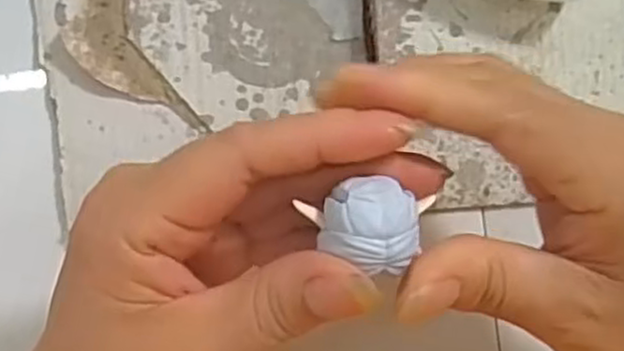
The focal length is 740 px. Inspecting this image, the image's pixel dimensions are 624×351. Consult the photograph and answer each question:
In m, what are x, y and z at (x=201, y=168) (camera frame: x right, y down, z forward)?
(-0.027, -0.002, 0.185)

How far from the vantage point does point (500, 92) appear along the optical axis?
0.189 m

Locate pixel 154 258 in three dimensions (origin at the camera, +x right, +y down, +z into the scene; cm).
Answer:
(-4.0, 2.1, 19.2)

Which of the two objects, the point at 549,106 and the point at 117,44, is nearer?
the point at 549,106

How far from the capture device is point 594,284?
0.641ft

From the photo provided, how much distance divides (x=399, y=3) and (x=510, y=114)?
0.407 ft

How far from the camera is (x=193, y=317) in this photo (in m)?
0.193

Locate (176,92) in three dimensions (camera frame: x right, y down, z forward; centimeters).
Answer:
(-5.2, -3.3, 29.2)

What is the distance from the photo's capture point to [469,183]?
0.300 meters

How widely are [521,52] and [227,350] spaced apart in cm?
17.9

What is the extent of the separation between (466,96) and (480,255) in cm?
4.1

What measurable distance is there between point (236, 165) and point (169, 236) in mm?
25

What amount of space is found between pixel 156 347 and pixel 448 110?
96mm

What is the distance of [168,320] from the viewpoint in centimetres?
19.2

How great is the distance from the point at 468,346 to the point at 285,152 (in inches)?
6.43

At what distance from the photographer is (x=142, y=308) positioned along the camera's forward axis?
0.630 ft

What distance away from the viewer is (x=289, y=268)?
0.623 ft

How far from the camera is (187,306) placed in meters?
0.194

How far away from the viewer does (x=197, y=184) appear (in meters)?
0.186
